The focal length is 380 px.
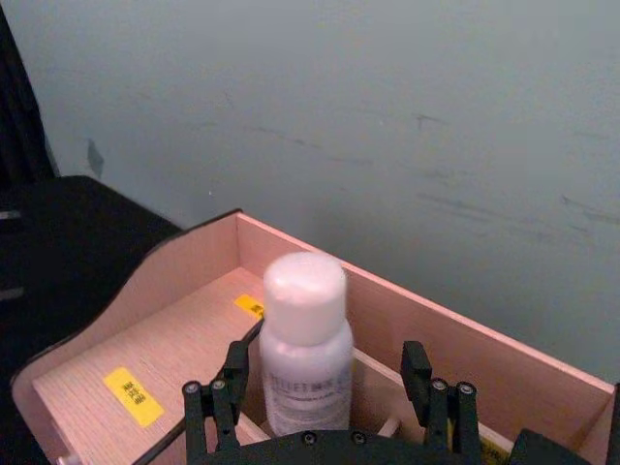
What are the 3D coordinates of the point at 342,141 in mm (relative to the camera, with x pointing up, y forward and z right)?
(81, 339, 31)

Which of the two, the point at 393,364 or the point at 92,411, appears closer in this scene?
the point at 92,411

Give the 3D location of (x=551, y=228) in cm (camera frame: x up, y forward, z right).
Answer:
(0.3, 25.7, 16.6)

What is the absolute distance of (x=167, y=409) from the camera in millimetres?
223

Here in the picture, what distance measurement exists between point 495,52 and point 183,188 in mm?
425

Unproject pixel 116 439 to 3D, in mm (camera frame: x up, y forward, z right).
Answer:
(-113, 206, -104)

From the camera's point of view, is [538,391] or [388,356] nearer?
[538,391]

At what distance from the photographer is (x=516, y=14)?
8.84 inches

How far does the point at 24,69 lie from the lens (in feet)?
2.439

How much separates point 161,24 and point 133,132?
7.33 inches

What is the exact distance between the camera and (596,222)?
24.0cm

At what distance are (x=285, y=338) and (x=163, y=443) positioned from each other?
91 mm

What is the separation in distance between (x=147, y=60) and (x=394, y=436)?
494 millimetres

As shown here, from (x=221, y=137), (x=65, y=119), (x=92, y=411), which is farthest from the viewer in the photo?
(x=65, y=119)

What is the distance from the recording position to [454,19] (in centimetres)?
24.6

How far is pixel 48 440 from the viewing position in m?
0.257

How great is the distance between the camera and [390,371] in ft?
0.654

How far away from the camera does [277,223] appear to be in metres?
0.439

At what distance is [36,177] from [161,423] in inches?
32.49

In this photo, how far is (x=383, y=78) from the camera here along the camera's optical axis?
11.52 inches

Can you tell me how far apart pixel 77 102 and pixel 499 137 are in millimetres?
682

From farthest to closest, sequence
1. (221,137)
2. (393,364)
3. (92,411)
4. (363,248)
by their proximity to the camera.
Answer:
1. (221,137)
2. (363,248)
3. (393,364)
4. (92,411)

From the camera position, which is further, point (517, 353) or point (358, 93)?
point (358, 93)
